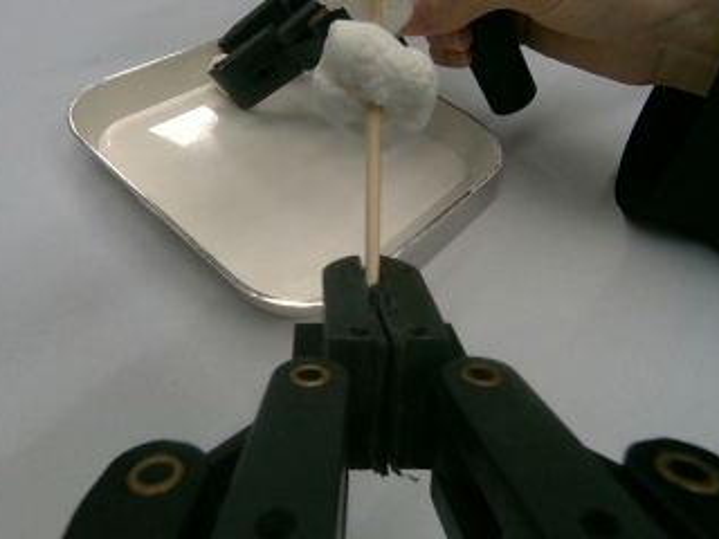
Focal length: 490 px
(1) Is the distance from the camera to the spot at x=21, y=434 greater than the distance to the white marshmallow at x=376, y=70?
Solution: yes
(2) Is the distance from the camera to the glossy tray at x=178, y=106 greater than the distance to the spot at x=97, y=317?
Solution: yes
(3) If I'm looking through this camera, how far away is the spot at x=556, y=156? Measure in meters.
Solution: 0.270 m or so.
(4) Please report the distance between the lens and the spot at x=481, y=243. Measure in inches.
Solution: Roughly 8.5 in from the viewpoint.
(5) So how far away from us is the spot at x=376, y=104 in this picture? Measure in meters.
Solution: The spot at x=376, y=104 sits about 0.115 m away.
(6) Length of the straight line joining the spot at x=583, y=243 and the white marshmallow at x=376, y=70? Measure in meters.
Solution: Around 0.160 m, point to point.
